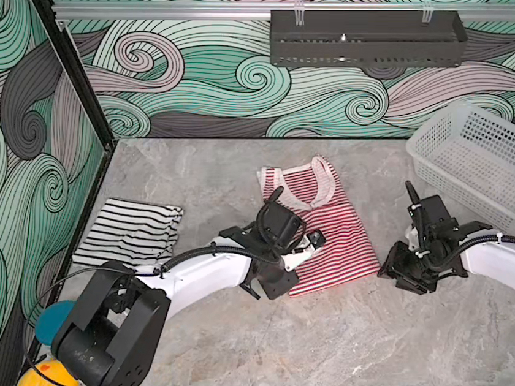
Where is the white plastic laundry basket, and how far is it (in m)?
(499, 166), 1.167 m
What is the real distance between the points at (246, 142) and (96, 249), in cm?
46.7
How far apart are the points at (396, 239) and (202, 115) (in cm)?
62.1
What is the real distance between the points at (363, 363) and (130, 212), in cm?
63.2
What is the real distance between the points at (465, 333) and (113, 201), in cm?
83.8
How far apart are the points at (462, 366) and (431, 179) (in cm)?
43.4
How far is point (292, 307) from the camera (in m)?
0.926
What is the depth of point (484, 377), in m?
0.836
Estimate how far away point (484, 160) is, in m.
1.175
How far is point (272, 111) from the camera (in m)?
1.198
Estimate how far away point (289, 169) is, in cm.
115.2
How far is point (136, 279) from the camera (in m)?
0.500
